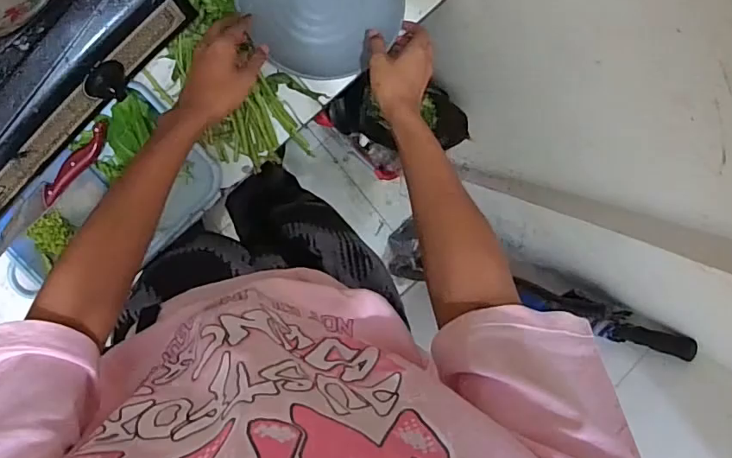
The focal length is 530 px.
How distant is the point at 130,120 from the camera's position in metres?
0.623

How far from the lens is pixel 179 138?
1.582ft

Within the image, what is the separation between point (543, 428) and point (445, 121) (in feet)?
3.097

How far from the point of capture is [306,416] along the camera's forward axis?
1.005 ft

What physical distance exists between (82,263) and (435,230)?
1.061 ft

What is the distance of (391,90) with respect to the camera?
60.5 cm

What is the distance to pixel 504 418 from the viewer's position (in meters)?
0.322

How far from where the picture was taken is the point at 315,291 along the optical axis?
49.8 centimetres

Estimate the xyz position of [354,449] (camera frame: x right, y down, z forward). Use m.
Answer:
(-0.001, 0.127, 0.291)

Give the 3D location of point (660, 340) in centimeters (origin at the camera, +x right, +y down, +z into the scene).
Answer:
(59.1, 22.3, 91.5)

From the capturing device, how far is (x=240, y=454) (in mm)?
261

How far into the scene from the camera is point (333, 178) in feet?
5.196

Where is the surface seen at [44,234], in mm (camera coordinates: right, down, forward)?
(-429, 15, 622)

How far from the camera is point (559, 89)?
753mm
